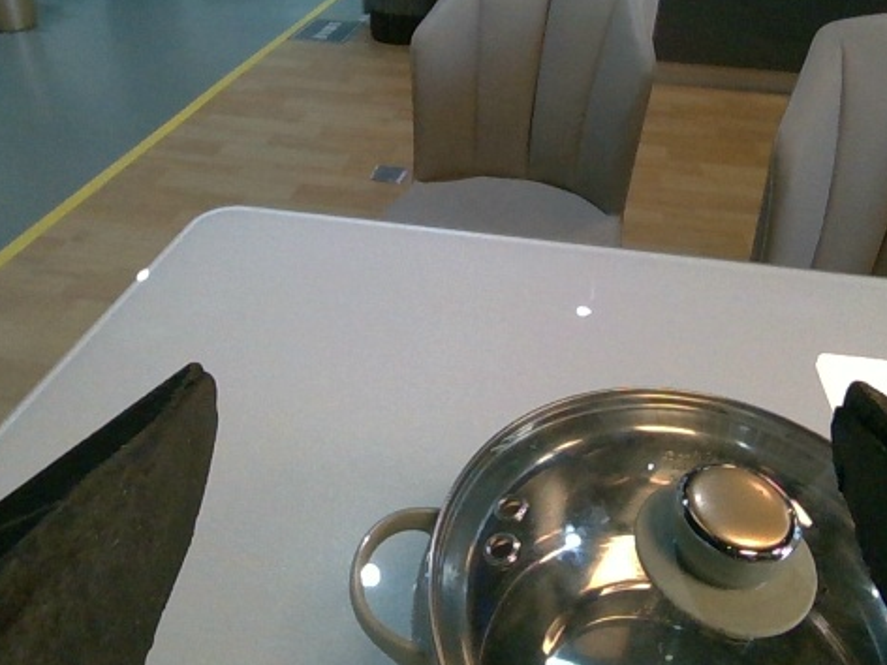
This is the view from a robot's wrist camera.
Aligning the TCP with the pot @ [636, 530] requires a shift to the right.
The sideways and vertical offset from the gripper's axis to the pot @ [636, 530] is 66 millimetres right and 187 millimetres down.
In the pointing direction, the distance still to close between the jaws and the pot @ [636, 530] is 129 millimetres.
